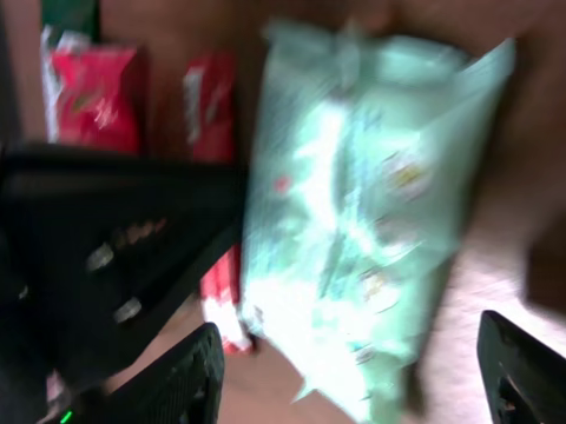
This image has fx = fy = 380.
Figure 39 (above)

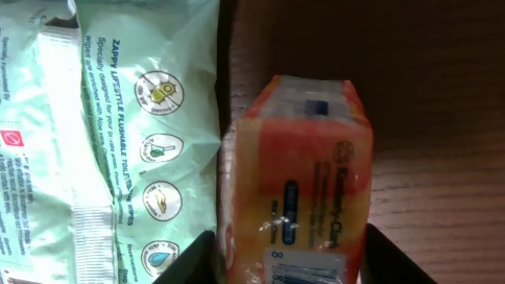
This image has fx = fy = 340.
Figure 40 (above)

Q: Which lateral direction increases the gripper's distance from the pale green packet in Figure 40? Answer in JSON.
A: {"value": "right"}
